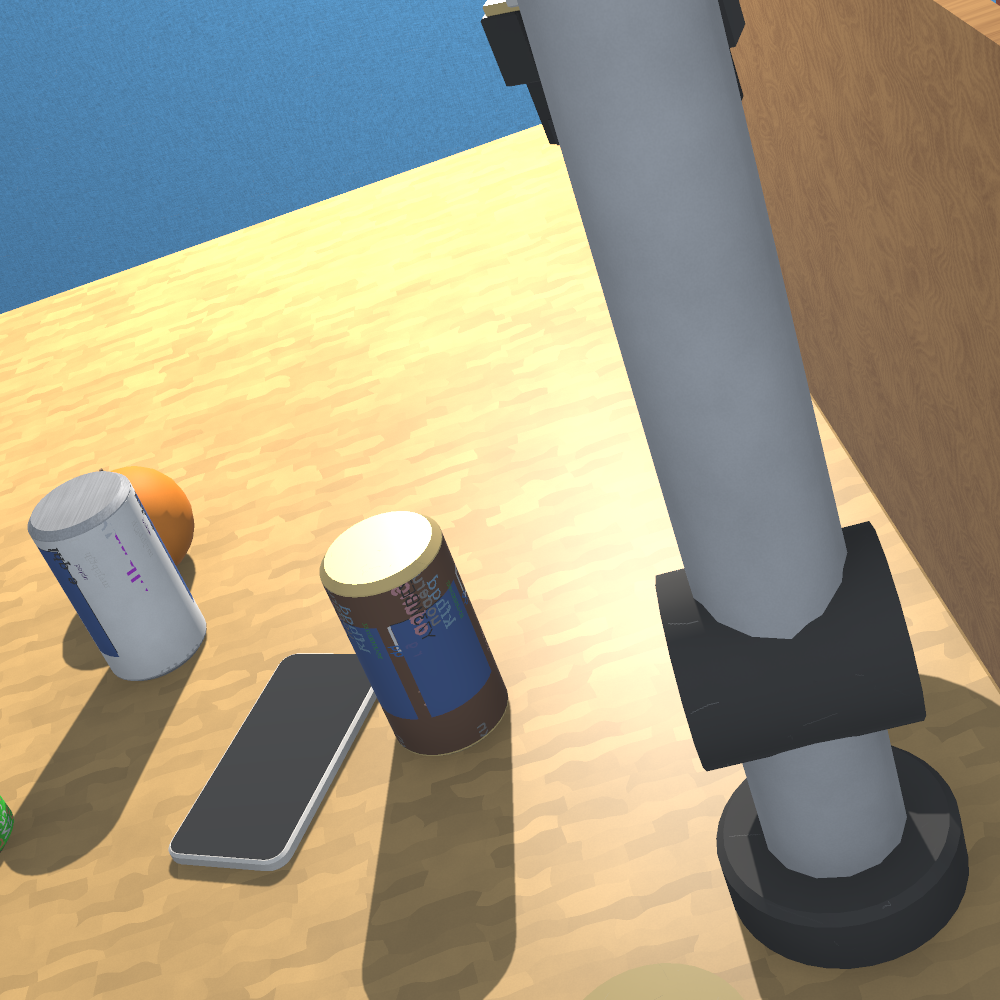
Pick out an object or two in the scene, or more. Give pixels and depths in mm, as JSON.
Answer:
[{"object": "can", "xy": [415, 632], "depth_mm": 751}]

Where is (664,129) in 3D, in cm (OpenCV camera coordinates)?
(5.1, -11.4, 46.2)

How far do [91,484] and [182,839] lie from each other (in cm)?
23.3

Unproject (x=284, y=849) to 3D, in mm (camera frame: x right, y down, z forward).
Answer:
(-111, 180, 771)

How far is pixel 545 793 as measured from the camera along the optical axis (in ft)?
2.49

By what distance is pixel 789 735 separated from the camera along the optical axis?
563 mm

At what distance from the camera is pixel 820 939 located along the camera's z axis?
0.61 metres

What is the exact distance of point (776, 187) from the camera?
137.5 cm

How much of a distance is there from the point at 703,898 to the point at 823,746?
134 millimetres

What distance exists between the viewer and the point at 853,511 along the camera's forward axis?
0.86 meters

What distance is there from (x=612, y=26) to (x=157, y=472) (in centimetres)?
64.4

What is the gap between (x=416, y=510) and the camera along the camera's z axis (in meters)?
1.00

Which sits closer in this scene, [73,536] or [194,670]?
[73,536]

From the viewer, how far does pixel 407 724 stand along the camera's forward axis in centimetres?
79.0

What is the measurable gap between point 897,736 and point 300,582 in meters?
0.42

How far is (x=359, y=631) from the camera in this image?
29.76 inches

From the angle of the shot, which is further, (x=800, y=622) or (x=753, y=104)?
(x=753, y=104)

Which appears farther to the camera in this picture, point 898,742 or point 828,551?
point 898,742
